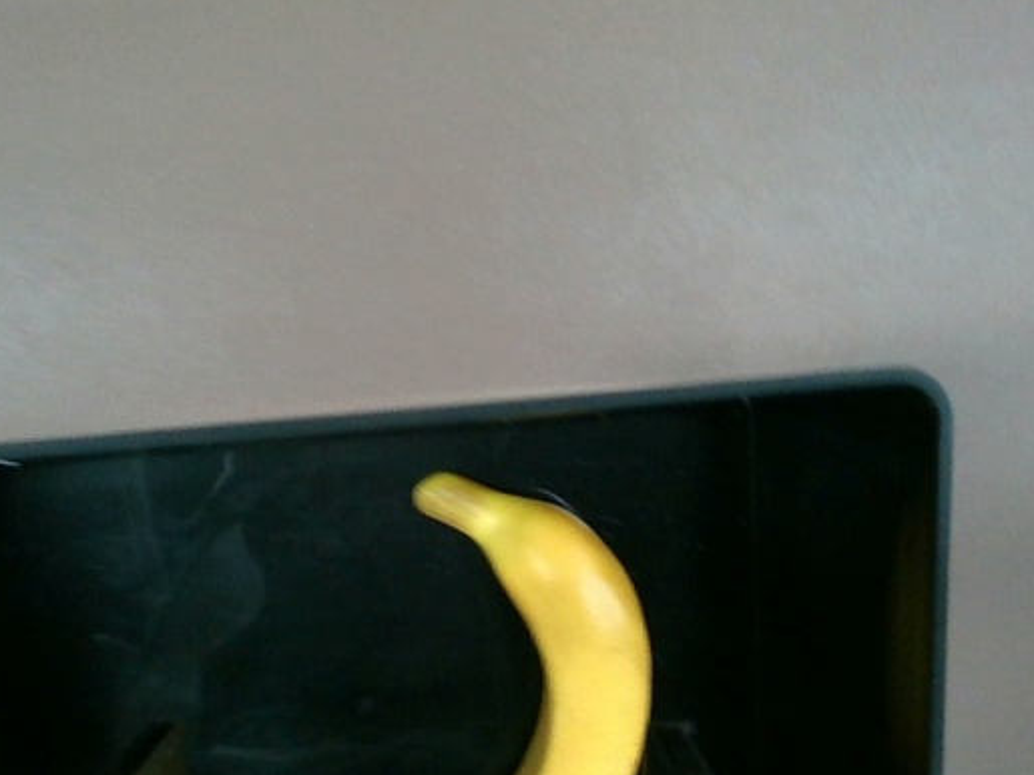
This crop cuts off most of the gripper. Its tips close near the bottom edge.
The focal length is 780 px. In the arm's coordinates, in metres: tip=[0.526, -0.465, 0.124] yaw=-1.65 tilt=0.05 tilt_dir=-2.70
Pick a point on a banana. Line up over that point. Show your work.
Banana: pixel (585, 681)
Where the gripper would land: (428, 592)
Gap right in the picture ≈ 0.053 m
Gap up in the picture ≈ -0.020 m
Picture right, in the arm's axes = (cos(yaw), sin(yaw)) = (cos(-1.65), sin(-1.65)) = (-0.079, -0.997)
Picture up, in the arm's axes = (-sin(yaw), cos(yaw)) = (0.997, -0.079)
Move = gap right · picture right + gap up · picture up = 0.053 · (-0.079, -0.997) + (-0.020) · (0.997, -0.079) = (-0.024, -0.051) m
Goal = tip + move = (0.526, -0.465) + (-0.024, -0.051) = (0.502, -0.516) m
Distance to move = √((-0.024)² + (-0.051)²) = 0.056 m
Already lined up (within 0.02 m)? 0.056 ≥ 0.02, so no
